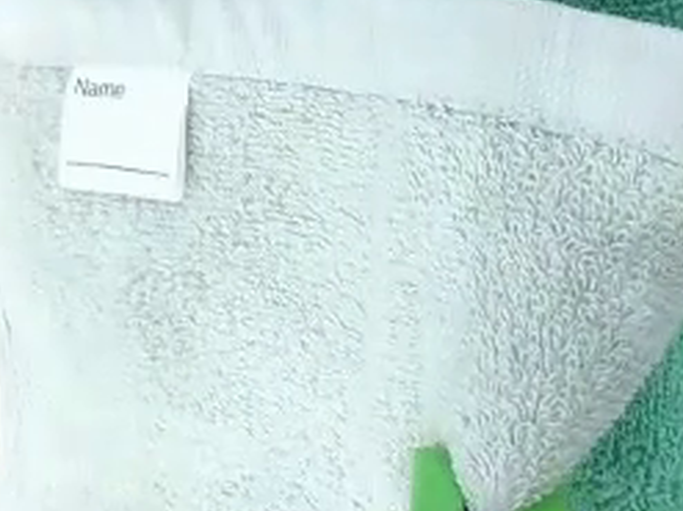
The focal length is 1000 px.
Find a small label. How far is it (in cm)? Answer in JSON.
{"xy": [125, 114], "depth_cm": 18.1}
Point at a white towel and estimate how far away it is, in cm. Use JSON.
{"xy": [457, 216], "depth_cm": 15.3}
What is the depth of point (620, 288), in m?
0.15
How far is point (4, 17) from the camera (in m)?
0.19
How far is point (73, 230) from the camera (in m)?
0.19
